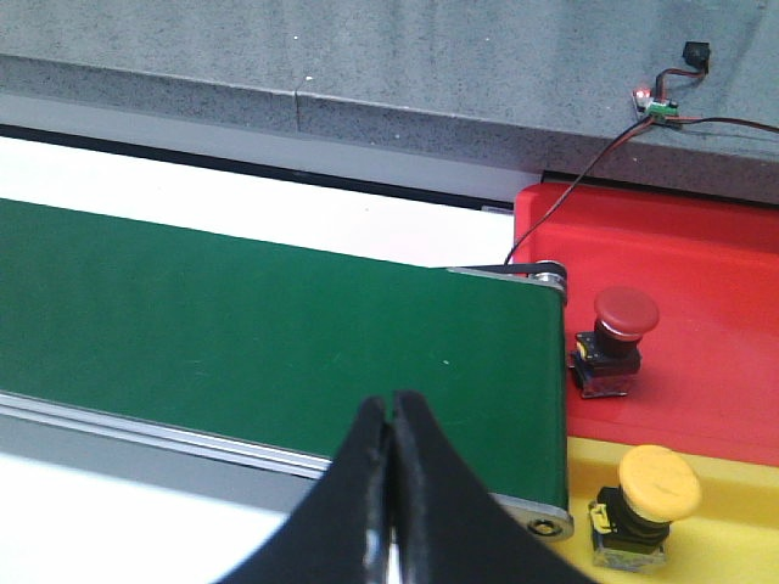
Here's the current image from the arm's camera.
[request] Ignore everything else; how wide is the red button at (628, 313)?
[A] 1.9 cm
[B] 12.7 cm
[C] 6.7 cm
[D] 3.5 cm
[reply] D
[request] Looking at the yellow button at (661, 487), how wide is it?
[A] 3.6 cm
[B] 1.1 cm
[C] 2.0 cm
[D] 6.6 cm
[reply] A
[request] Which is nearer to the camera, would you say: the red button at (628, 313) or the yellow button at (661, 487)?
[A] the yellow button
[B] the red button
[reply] A
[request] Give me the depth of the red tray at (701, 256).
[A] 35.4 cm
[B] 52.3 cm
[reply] B
